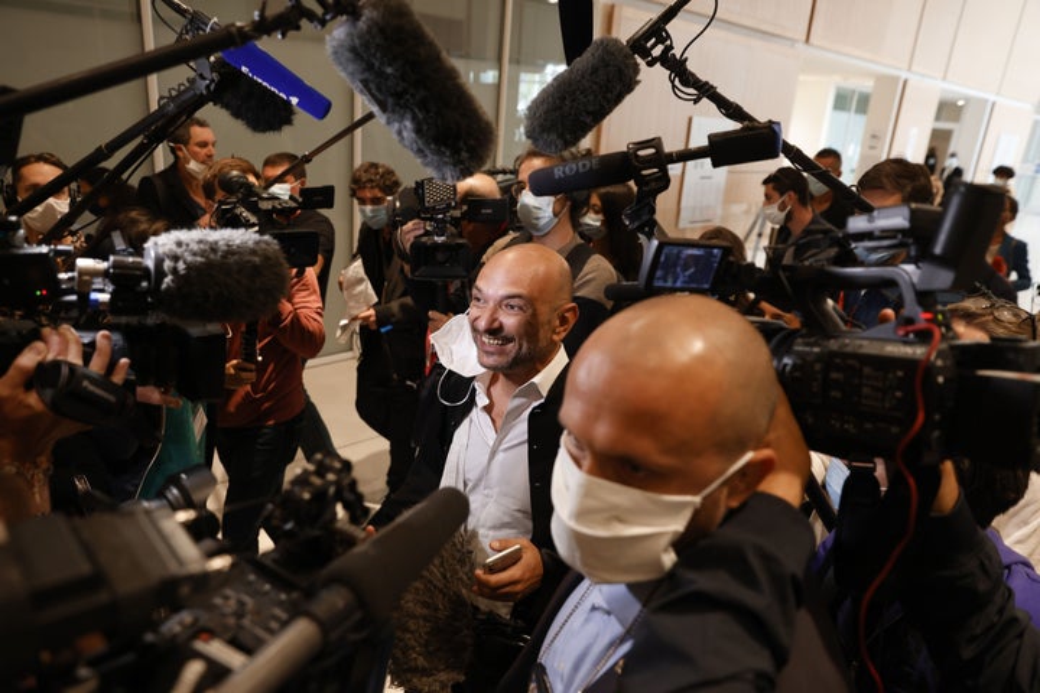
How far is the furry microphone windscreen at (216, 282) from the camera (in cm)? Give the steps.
Opposite edges: (151, 272), (289, 269)
Physical size: about 19.5 cm
Apparent size = sqrt((289 - 151)^2 + (272 - 269)^2) = 138 px
Focal length: about 650 px
Depth = focal length * physical size / apparent size = 650 * 19.5 / 138 = 91.8 cm
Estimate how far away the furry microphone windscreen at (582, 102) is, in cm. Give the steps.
Opposite edges: (530, 144), (630, 50)
Physical size: about 28.8 cm
Apparent size = sqrt((630 - 530)^2 + (144 - 50)^2) = 137 px
Depth = focal length * physical size / apparent size = 650 * 28.8 / 137 = 136.6 cm
